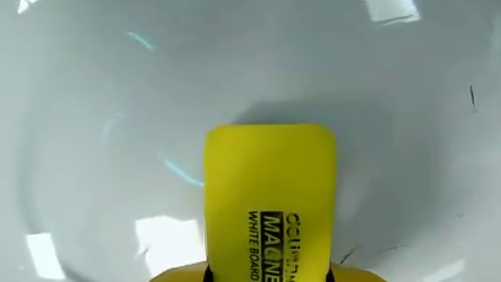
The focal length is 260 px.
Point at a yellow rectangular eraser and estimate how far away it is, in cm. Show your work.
Location: (268, 173)
Edge pixels: (207, 242), (330, 242)
Apparent size = 330 - 207 = 123 px
True size ≈ 4.5 cm
Distance from the camera = focal length · true size / apparent size = 260 · 4.5 / 123 = 9.5 cm
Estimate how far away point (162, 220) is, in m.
0.12
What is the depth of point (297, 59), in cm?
12.0
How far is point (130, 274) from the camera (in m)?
0.12
